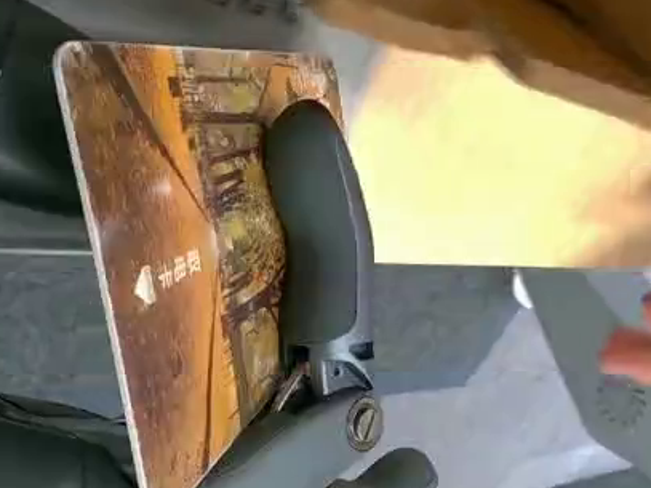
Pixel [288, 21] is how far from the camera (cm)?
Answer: roughly 17.0cm
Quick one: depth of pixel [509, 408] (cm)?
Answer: roughly 209.2cm
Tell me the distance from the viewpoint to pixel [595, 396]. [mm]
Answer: roughly 1164mm
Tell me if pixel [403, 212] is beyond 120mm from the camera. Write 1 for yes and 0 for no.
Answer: 1
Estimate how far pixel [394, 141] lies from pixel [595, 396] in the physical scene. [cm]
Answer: roughly 107.8cm
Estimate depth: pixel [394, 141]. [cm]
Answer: roughly 21.5cm
